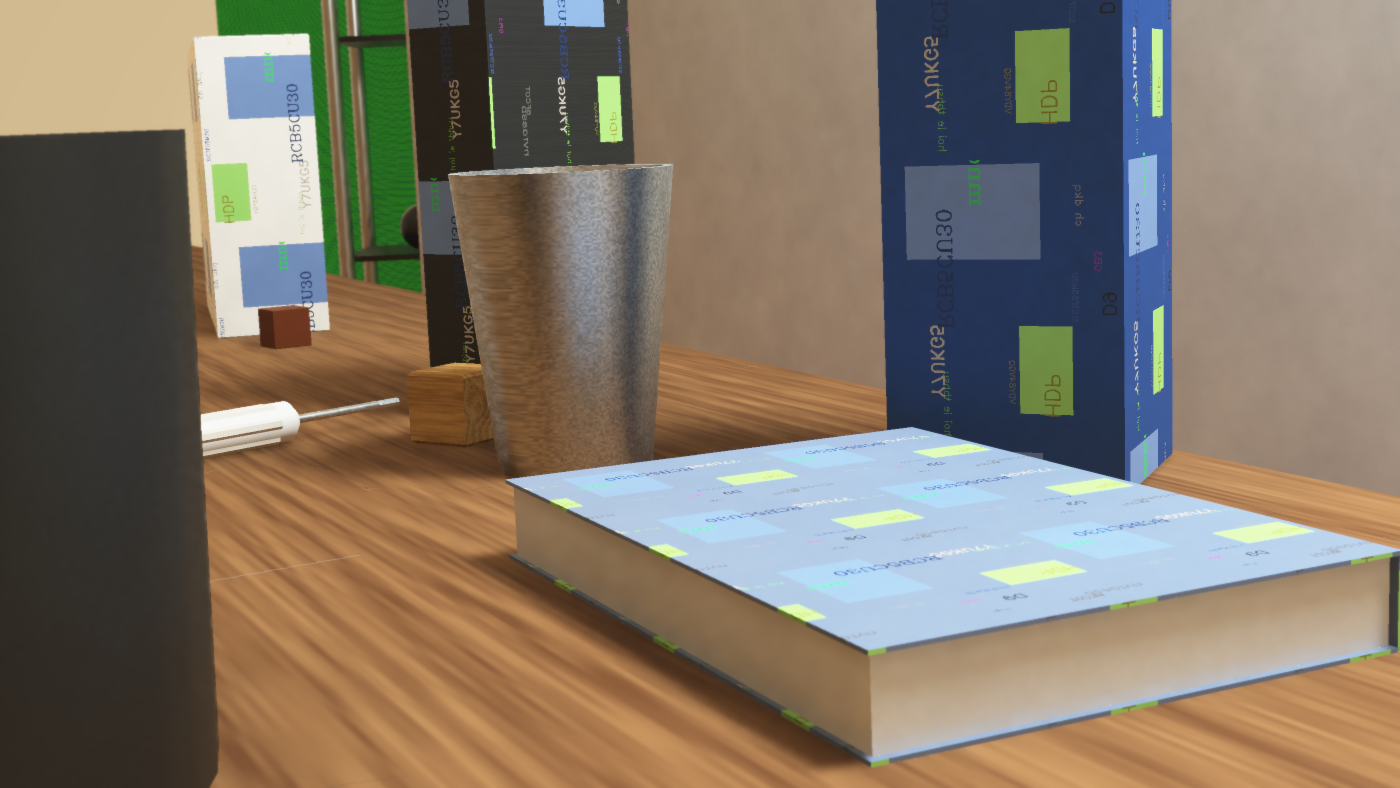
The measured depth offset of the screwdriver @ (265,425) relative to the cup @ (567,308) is 9.0cm.
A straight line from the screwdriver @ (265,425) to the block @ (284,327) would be 31.9cm long.
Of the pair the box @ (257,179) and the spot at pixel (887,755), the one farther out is the box @ (257,179).
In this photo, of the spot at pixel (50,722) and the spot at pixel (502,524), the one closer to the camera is the spot at pixel (50,722).
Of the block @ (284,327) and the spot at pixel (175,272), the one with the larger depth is the block @ (284,327).
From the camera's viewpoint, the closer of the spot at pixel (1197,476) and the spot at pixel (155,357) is the spot at pixel (155,357).
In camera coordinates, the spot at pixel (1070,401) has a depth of 52.7cm.
